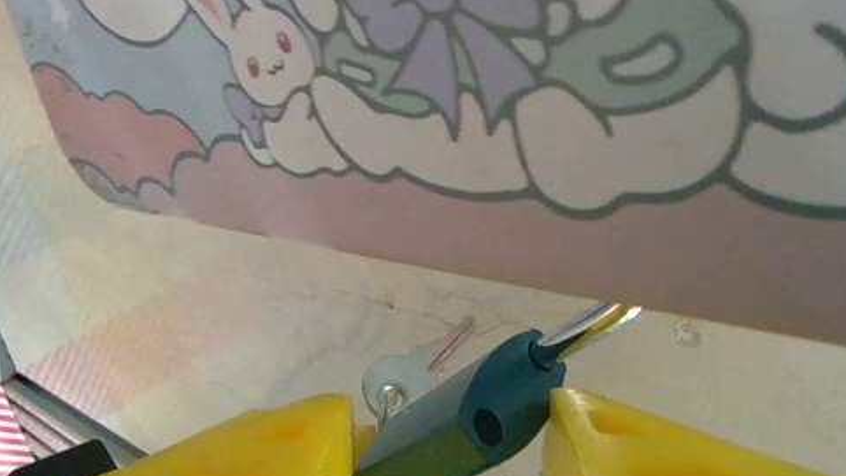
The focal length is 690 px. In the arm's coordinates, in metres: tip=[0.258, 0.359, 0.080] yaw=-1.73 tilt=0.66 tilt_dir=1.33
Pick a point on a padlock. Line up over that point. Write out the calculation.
Padlock: pixel (455, 438)
Spot straight below the gripper: (446, 427)
Offset right in the picture ≈ 0.004 m
Offset up in the picture ≈ 0.004 m
Picture right, in the arm's axes = (cos(yaw), sin(yaw)) = (cos(-1.73), sin(-1.73)) = (-0.159, -0.987)
Picture up, in the arm's axes = (-sin(yaw), cos(yaw)) = (0.987, -0.159)
Move = offset right × picture right + offset up × picture up = 0.004 × (-0.159, -0.987) + 0.004 × (0.987, -0.159) = (0.003, -0.005) m
New position = tip + move = (0.258, 0.359) + (0.003, -0.005) = (0.261, 0.354) m
Distance to move = √(0.003² + (-0.005)²) = 0.006 m
Lined up already (within 0.02 m)? 0.006 < 0.02, so yes
